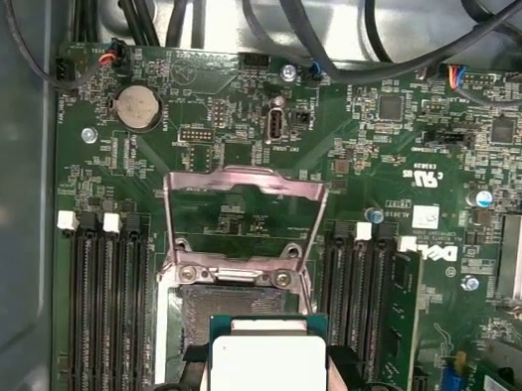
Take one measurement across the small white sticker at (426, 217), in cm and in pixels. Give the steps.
Real span ≈ 1.3 cm
Edges: (413, 216), (439, 218)
Span in pixels = √((439 - 413)² + (218 - 216)²) = 26 px
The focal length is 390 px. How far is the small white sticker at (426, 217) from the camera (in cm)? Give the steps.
Depth = focal length × real span / span in pixels = 390 × 1.3 / 26 = 19.5 cm
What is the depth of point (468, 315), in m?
0.204
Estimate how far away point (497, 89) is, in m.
0.196
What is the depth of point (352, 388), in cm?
11.0
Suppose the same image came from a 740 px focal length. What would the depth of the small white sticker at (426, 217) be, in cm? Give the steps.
Depth = focal length × real span / span in pixels = 740 × 1.3 / 26 = 37.0 cm
